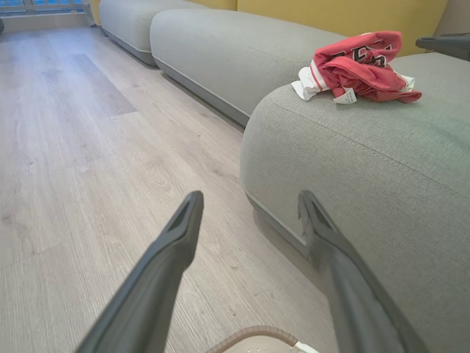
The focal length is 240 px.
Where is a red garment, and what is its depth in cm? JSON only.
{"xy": [350, 63], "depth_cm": 36.8}
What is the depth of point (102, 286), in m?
0.47
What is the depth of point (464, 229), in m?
0.26
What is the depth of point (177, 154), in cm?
85.3
